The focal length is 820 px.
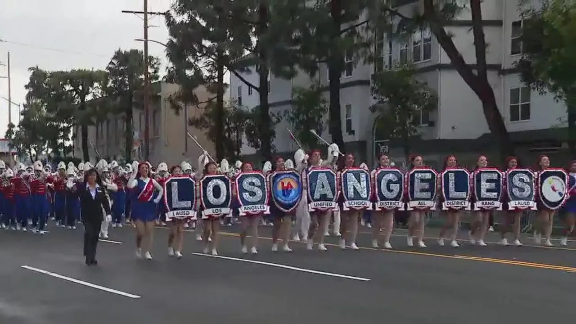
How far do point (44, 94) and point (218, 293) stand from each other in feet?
184

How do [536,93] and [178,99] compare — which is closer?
[536,93]

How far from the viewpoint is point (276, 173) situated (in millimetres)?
17141

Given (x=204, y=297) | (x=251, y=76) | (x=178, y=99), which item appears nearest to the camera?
(x=204, y=297)

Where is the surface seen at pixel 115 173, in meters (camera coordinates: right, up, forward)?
(-5.78, -0.40, 27.45)

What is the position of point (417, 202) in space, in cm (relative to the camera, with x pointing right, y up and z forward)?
(275, -87, 1738)

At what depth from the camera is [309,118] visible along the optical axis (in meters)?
38.9

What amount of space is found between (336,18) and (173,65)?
407 inches

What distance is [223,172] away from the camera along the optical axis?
21.0 meters

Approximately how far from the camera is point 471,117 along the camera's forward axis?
116 feet

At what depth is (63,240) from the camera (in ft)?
71.7

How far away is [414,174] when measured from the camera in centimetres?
1762

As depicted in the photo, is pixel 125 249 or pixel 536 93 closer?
pixel 125 249

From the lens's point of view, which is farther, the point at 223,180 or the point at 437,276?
the point at 223,180

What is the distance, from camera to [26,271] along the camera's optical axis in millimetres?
14680

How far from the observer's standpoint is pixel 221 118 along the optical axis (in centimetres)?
4019

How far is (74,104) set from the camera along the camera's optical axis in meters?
62.8

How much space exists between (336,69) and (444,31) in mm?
4409

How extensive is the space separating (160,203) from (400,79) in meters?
17.6

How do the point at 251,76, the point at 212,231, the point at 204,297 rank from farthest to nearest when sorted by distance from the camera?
the point at 251,76 → the point at 212,231 → the point at 204,297

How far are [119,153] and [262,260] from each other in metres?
53.5

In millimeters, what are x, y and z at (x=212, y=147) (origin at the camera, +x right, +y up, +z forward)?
(-5554, 1038, 59906)

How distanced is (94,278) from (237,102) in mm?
38541
